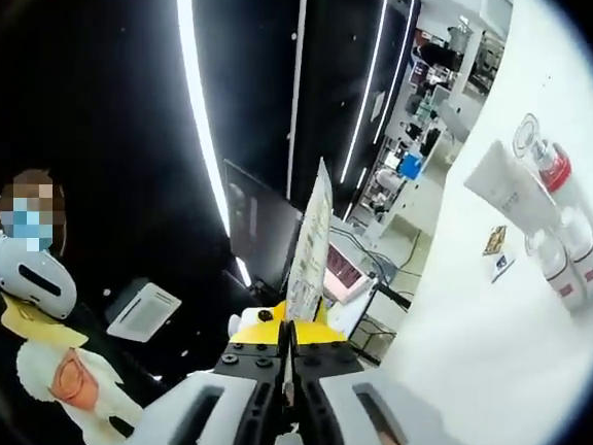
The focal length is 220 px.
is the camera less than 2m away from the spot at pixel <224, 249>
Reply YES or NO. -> NO.
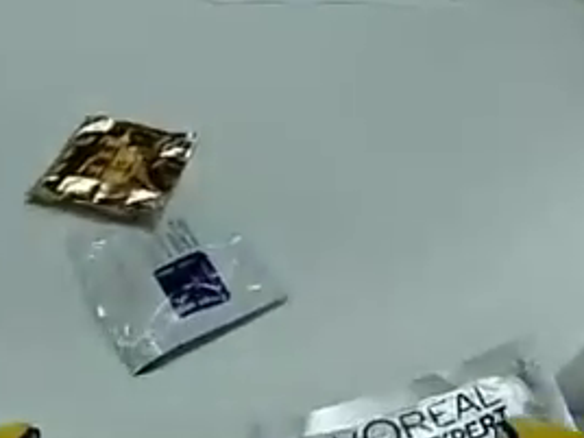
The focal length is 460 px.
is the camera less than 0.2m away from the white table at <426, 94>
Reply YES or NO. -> NO.
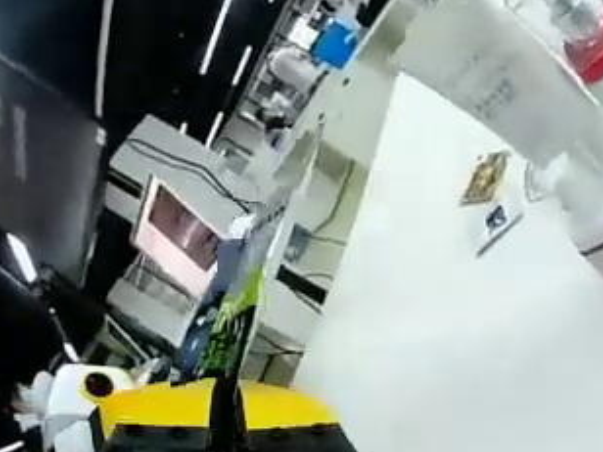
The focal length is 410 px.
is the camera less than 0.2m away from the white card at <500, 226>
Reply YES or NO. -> NO.
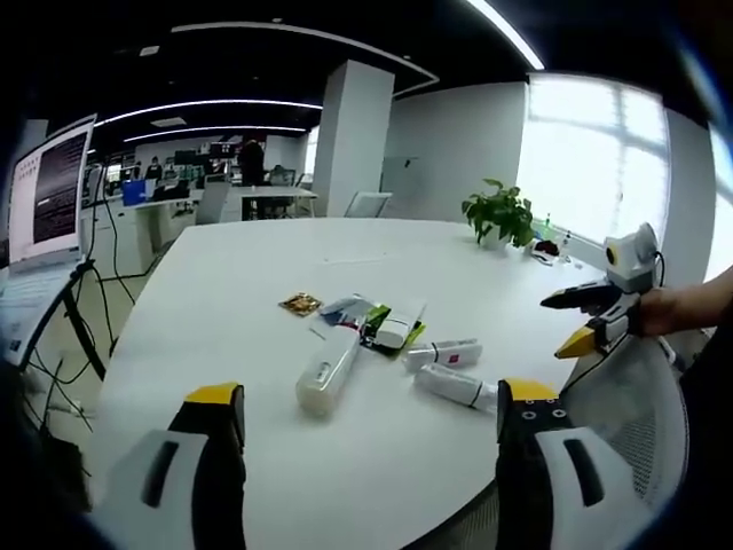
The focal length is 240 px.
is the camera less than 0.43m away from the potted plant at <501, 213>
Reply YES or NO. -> NO.
